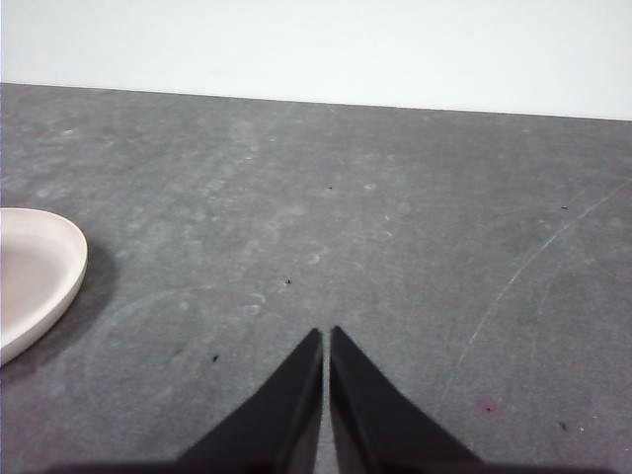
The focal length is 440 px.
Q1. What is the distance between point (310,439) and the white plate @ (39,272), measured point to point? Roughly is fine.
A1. Approximately 32 cm.

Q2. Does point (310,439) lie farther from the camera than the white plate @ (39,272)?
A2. nope

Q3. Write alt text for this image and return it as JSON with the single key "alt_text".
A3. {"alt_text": "A worn dark grey surface with scratches and small specks, a pale round dish partly in view at the left, and a plain white background behind."}

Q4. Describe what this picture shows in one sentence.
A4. A mostly bare, scuffed dark grey surface stretches toward a white background, with part of a pale round dish at the left edge and the blurry dark tips of a gripper at the bottom.

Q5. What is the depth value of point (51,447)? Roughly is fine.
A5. I'd say 22 cm.

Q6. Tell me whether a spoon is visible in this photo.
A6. No, there is no spoon in view.

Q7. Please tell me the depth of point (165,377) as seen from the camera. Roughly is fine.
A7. Approximately 26 cm.

